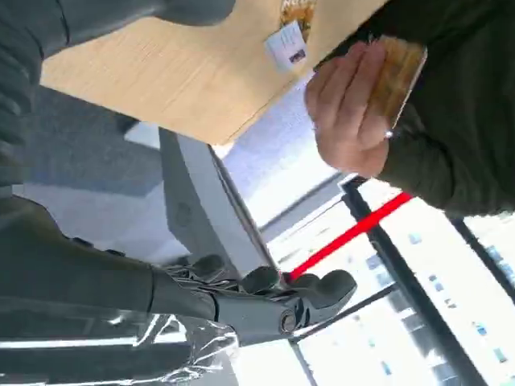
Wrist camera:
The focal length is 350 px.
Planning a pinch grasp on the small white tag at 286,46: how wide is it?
5.0 centimeters
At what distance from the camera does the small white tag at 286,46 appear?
49.3 centimeters
